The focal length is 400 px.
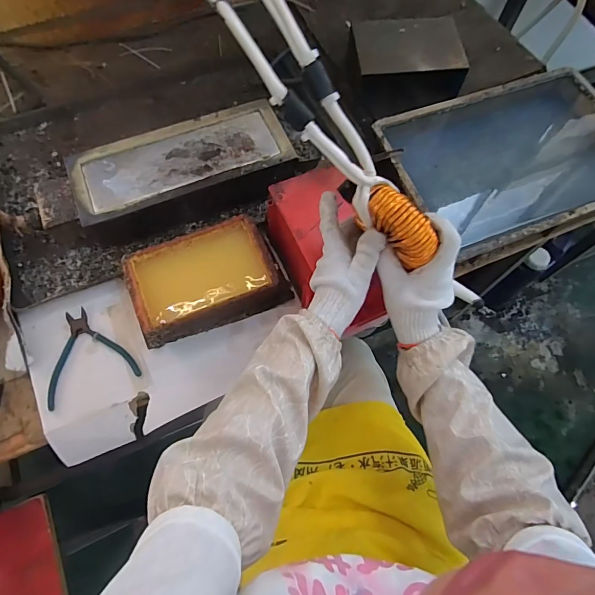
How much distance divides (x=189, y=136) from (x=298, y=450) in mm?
516

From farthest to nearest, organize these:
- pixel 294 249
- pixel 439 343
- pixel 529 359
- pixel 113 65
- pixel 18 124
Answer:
1. pixel 529 359
2. pixel 113 65
3. pixel 18 124
4. pixel 294 249
5. pixel 439 343

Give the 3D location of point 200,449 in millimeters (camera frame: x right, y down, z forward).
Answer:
(-88, 137, 358)

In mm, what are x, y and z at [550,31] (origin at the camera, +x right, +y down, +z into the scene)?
(704, -740, 1101)

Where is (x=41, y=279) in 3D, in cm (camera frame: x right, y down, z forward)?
(-41.0, -2.9, 63.4)

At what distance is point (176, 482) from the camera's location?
12.52 inches

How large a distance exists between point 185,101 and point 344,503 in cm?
76.7

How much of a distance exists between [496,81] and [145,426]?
38.20 inches

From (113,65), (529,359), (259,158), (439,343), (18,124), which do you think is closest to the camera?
(439,343)

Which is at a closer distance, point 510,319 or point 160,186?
point 160,186

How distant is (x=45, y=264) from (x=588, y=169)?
0.954m

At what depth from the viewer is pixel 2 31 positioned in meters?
0.817

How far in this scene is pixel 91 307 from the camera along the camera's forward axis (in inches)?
24.12

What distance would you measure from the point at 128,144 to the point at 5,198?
0.249 m

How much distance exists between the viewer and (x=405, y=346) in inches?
17.98

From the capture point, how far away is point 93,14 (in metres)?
0.856

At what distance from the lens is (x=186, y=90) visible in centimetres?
79.8

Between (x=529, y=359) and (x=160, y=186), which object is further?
(x=529, y=359)

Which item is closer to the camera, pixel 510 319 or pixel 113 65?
pixel 113 65

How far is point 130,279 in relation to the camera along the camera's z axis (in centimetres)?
56.3

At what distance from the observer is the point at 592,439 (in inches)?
51.29

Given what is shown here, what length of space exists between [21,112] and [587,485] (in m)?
1.675

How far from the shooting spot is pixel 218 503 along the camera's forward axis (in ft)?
1.021
